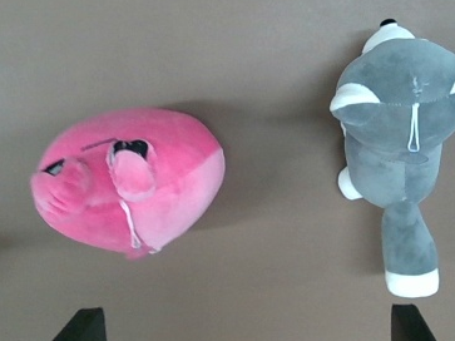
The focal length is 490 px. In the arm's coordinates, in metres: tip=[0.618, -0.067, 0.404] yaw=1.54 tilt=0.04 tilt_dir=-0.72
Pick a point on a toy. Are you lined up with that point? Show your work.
Toy: pixel (129, 177)
Where the gripper would land: (278, 138)
Error right in the picture ≈ -0.113 m
Error up in the picture ≈ -0.003 m
Picture right, in the arm's axes = (cos(yaw), sin(yaw)) = (cos(1.54), sin(1.54)) = (0.031, 1.000)
Picture up, in the arm's axes = (-sin(yaw), cos(yaw)) = (-1.000, 0.031)
Move = error right × picture right + error up × picture up = -0.113 × (0.031, 1.000) + (-0.003) × (-1.000, 0.031) = (-0.001, -0.113) m
Goal = tip + move = (0.618, -0.067) + (-0.001, -0.113) = (0.617, -0.180) m
Distance to move = √((-0.001)² + (-0.113)²) = 0.113 m
Lined up (within 0.02 m)? 0.113 ≥ 0.02, so no
